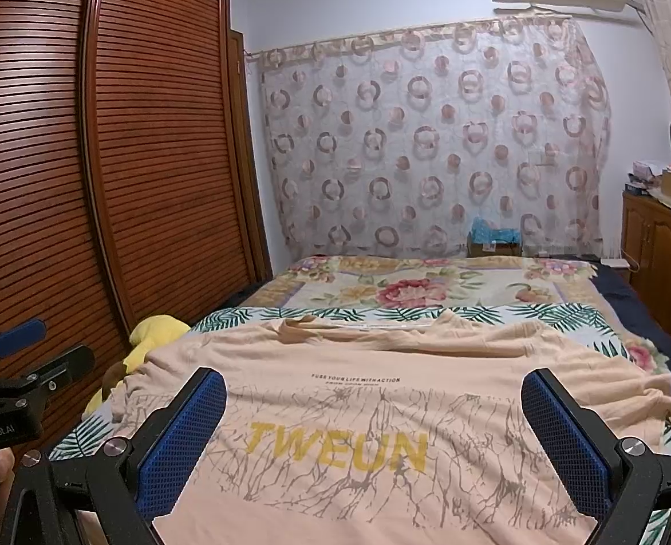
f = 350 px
viewer distance to the spot at (281, 283) ... 136 centimeters
depth to the peach T-shirt at (377, 429) ... 30 centimeters
the peach T-shirt at (377, 429) distance from the spot at (279, 142) ... 217 centimeters
the spot at (580, 345) camera distance ... 34 centimeters
the spot at (227, 476) / the spot at (275, 178) distance ... 220 centimeters
closer to viewer the spot at (279, 142) vs the spot at (216, 175) ... the spot at (216, 175)
